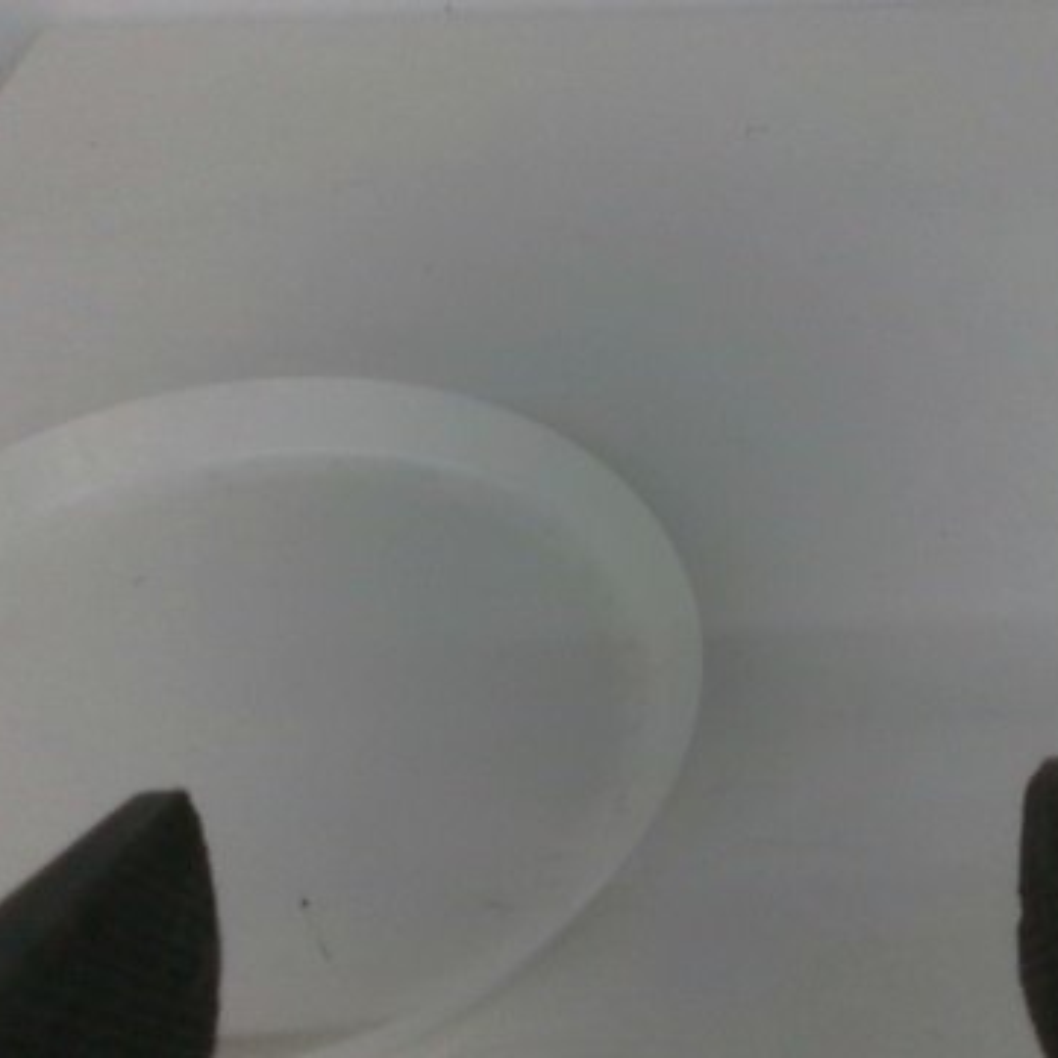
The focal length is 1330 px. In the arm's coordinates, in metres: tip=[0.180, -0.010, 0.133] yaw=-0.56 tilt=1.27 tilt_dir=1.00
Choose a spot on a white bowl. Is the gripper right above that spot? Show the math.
White bowl: pixel (204, 721)
Going straight down, the gripper lands: below the picture
Offset right in the picture ≈ -0.082 m
Offset up in the picture ≈ 0.120 m
Picture right, in the arm's axes = (cos(yaw), sin(yaw)) = (cos(-0.56), sin(-0.56)) = (0.847, -0.531)
Picture up, in the arm's axes = (-sin(yaw), cos(yaw)) = (0.531, 0.847)
Move = offset right × picture right + offset up × picture up = -0.082 × (0.847, -0.531) + 0.120 × (0.531, 0.847) = (-0.006, 0.145) m
New position = tip + move = (0.180, -0.010) + (-0.006, 0.145) = (0.174, 0.135) m
Length of the move = √((-0.006)² + 0.145²) = 0.145 m
Lined up (within 0.02 m)? 0.145 ≥ 0.02, so no
